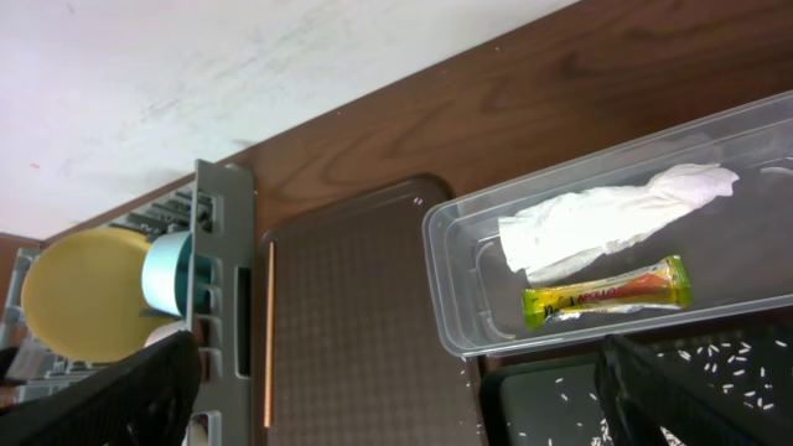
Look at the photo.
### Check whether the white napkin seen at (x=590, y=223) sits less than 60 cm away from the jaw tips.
Yes.

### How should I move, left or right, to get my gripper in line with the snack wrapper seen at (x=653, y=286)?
Right.

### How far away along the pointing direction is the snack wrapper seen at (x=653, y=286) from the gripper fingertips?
Around 21.2 cm.

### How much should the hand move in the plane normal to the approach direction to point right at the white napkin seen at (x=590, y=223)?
Right: 17.7 cm and down: 8.1 cm.

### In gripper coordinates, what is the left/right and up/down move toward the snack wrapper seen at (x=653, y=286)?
Right: 21.7 cm and down: 11.7 cm.

